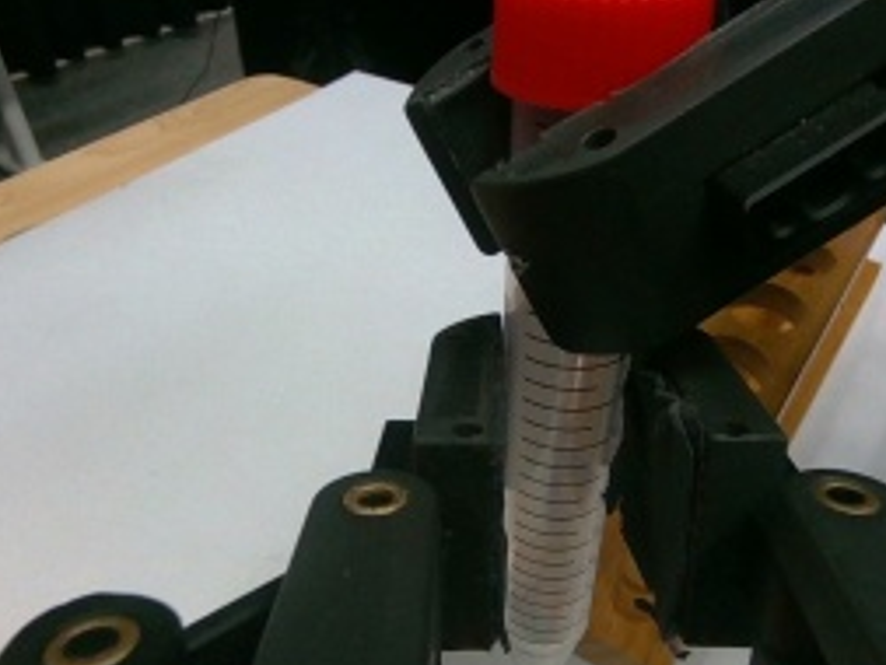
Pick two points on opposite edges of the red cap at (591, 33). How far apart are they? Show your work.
True size ≈ 2.0 cm
Edges: (495, 33), (705, 33)
Size in the image = 705 − 495 = 210 px
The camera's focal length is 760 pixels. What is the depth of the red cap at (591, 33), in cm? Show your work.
Depth = focal length × true size / size in the image = 760 × 2.0 / 210 = 7.2 cm
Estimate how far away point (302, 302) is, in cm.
34.7
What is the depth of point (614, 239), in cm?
8.0
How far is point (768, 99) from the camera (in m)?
0.073
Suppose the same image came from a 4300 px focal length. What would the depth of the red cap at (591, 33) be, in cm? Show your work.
Depth = focal length × true size / size in the image = 4300 × 2.0 / 210 = 41.0 cm
